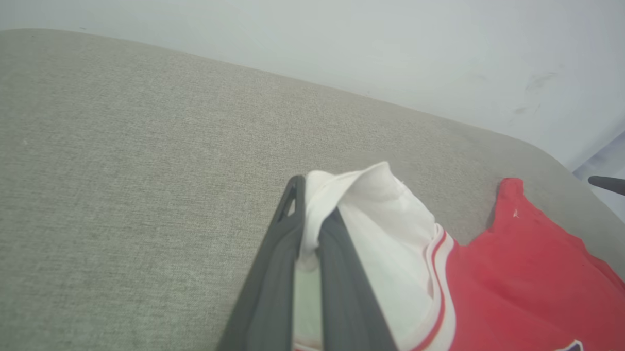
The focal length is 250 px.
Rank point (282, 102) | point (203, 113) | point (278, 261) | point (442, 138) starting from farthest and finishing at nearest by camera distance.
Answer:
1. point (442, 138)
2. point (282, 102)
3. point (203, 113)
4. point (278, 261)

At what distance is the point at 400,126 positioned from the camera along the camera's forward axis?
15.38 inches

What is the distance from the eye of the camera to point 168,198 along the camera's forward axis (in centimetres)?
18.8

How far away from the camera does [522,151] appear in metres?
0.508

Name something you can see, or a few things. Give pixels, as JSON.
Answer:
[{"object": "red jersey", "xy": [528, 275]}]

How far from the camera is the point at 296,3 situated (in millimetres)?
484

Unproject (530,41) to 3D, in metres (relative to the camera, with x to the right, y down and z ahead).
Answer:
(0.538, -0.331, 0.575)

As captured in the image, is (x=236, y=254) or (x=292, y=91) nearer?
(x=236, y=254)

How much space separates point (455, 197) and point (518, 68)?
1.924 ft

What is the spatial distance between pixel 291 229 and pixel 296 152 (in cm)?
19.4

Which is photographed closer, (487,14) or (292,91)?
(292,91)

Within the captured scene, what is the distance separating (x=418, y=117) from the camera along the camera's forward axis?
1.485ft

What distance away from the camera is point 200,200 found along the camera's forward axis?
194 mm

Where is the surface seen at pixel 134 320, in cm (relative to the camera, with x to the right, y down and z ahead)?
(-9.8, 8.1, 13.9)

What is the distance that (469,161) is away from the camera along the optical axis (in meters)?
0.374

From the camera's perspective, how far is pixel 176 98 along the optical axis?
0.901ft

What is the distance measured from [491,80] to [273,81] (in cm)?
61.0

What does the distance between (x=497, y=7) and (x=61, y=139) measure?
776mm
